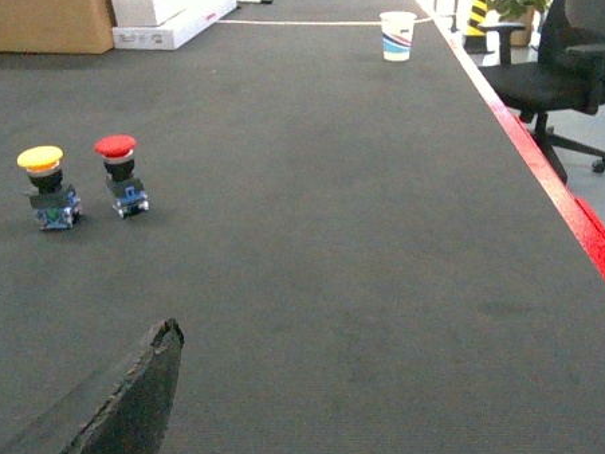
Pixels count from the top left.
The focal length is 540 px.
Question: Tell me if pixel (396, 453) is beyond 10 cm from the camera. True or false?
Answer: true

Question: I want the one farther from the camera, pixel (180, 63) or pixel (260, 219).
Answer: pixel (180, 63)

Question: Is the red strip @ (580, 237) less than 75 cm from the camera? True or false?
Answer: true

Question: Does pixel (101, 10) lie farther from the camera than pixel (554, 280)? True or false?
Answer: true

Question: If I drew a straight line from the red strip @ (580, 237) to pixel (432, 335), how long would it be in cm?
Answer: around 22.8 cm

